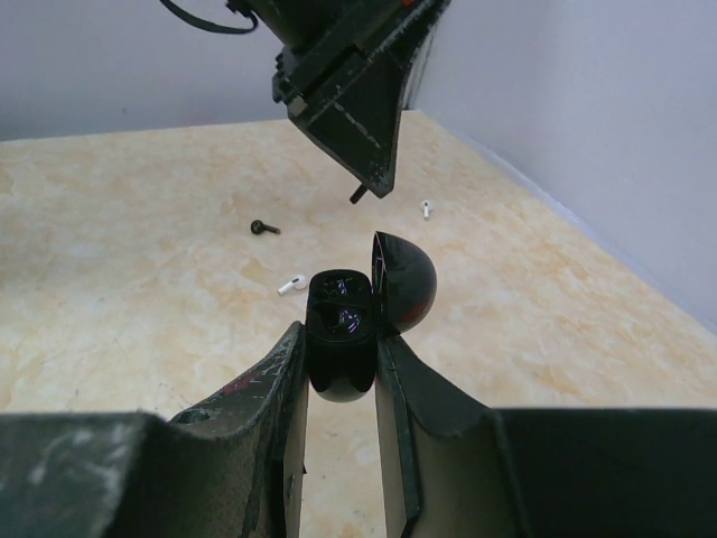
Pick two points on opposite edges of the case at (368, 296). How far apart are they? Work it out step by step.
Physical size ~ 5.0 cm
Edges: (309, 374), (410, 243)
Size in pixels = sqrt((410 - 309)**2 + (374 - 243)**2) = 165 px
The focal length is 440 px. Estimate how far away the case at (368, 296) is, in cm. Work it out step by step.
Distance = focal length * physical size / size in pixels = 440 * 5.0 / 165 = 13.3 cm
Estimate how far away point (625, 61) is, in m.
0.544
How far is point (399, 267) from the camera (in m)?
0.128
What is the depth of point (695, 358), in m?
0.476
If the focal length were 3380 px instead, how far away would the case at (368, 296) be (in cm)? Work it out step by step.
Distance = focal length * physical size / size in pixels = 3380 * 5.0 / 165 = 102.4 cm
